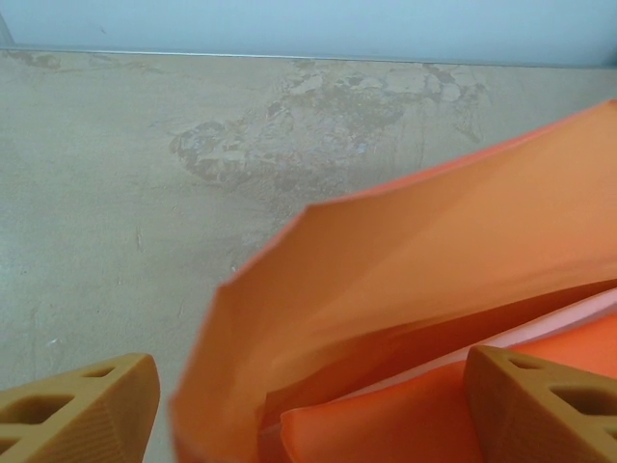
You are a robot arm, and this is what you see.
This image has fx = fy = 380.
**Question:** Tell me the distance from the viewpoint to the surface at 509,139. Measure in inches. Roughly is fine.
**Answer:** approx. 16in

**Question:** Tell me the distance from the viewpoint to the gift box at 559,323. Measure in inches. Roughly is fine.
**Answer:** approx. 4in

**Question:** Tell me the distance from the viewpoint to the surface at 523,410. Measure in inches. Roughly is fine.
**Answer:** approx. 3in

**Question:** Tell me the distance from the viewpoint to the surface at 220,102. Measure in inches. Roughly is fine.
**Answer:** approx. 15in

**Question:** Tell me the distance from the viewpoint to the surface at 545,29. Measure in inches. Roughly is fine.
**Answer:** approx. 23in

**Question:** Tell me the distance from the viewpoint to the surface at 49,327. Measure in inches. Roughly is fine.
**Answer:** approx. 9in

